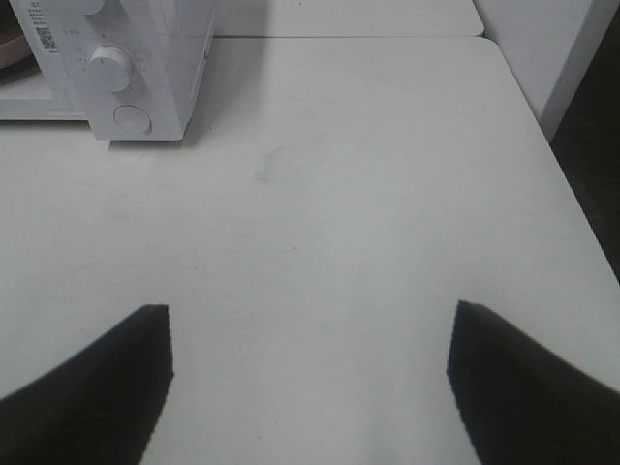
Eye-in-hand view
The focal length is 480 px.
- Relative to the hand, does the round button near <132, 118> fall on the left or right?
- left
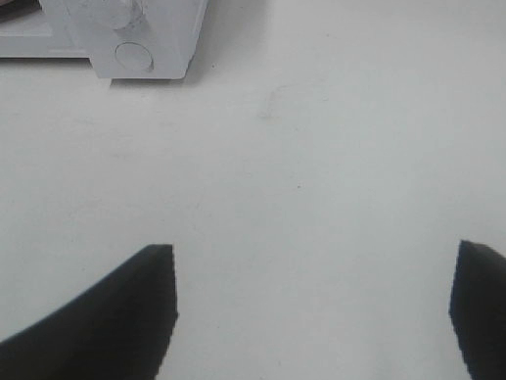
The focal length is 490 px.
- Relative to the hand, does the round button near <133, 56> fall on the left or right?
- left
